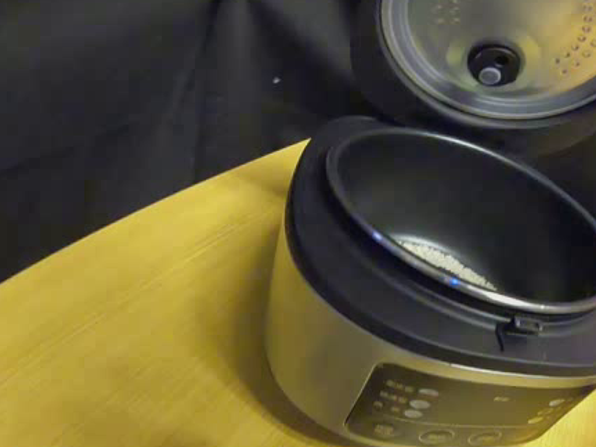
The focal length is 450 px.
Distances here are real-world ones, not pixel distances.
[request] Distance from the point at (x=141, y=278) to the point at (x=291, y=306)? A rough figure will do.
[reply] 20 cm
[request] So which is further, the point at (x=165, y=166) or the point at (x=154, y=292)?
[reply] the point at (x=165, y=166)
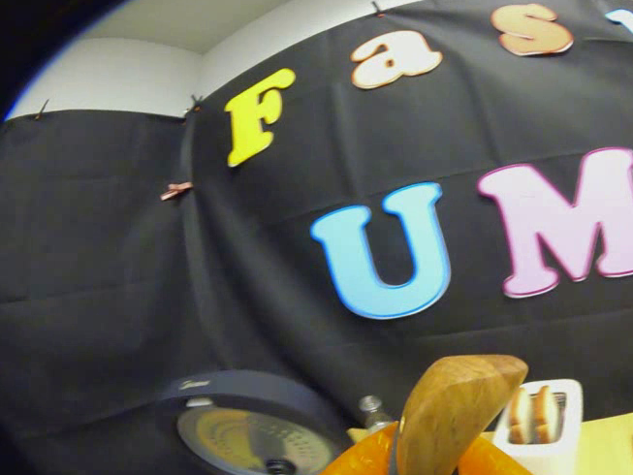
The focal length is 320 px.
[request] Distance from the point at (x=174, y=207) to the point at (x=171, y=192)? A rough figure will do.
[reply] 7 cm
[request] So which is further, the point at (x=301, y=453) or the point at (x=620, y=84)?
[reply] the point at (x=620, y=84)
